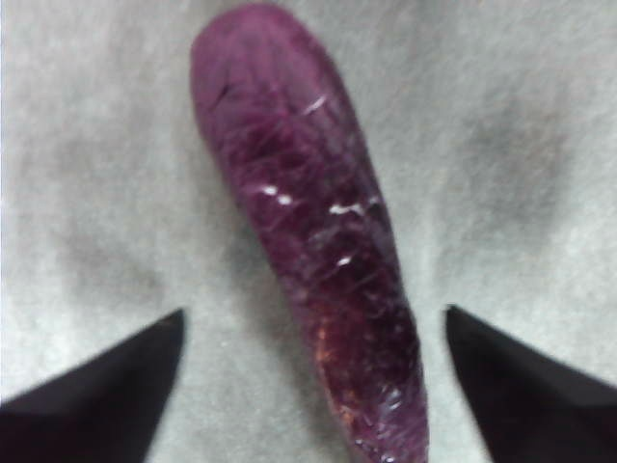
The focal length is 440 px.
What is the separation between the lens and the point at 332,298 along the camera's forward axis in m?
0.111

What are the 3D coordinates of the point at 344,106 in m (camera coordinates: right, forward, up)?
(0.008, 0.116, 0.033)

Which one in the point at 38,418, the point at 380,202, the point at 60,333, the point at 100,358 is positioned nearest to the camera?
the point at 38,418

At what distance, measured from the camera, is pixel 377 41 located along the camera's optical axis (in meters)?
0.138

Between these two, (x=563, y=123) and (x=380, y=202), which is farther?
(x=563, y=123)

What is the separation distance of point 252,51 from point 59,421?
0.085m

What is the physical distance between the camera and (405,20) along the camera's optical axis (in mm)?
138

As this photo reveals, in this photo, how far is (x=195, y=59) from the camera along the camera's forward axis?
0.112 meters

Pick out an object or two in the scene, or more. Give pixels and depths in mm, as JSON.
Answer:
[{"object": "eggplant", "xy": [298, 232], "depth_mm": 107}]

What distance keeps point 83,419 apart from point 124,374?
0.047ft

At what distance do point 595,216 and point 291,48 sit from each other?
0.390 feet

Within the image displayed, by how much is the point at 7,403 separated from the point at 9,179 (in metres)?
0.084

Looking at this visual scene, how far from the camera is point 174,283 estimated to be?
5.72 inches

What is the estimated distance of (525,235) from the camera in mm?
151

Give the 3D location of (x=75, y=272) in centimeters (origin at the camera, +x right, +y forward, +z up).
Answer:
(-7.8, 14.3, -1.3)

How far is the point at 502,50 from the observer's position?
141 millimetres

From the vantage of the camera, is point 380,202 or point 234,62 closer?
point 234,62

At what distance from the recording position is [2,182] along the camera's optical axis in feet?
0.448
